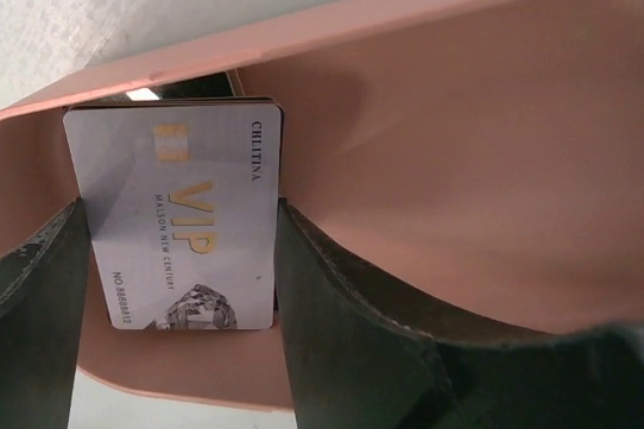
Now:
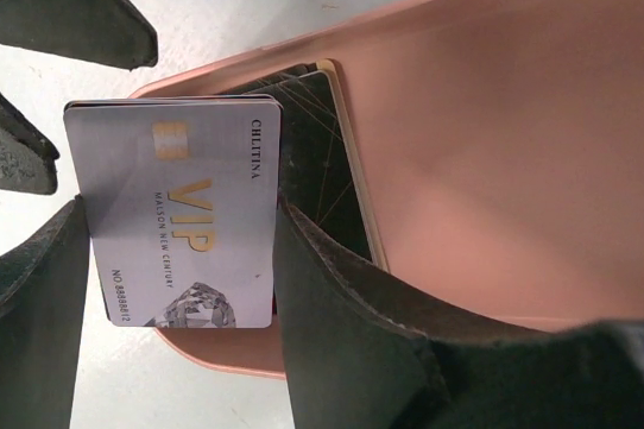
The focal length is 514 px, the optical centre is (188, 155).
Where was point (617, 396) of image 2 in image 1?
on the gripper
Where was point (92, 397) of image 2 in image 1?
hidden
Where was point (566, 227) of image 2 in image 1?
[481, 228]
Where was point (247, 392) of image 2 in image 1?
hidden
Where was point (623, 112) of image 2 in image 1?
[544, 120]
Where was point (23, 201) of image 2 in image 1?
out of view
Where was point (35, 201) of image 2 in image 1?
out of view
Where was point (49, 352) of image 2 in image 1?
on the gripper
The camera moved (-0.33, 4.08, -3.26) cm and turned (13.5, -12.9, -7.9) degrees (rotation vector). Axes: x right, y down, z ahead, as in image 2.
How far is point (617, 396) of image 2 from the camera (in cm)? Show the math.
Match in image 1: it moves with the camera, so can't triangulate
Depth by eye ~ 3.5 cm
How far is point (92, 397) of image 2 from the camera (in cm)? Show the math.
Match in image 1: hidden, so can't triangulate
Depth by eye ~ 30.8 cm
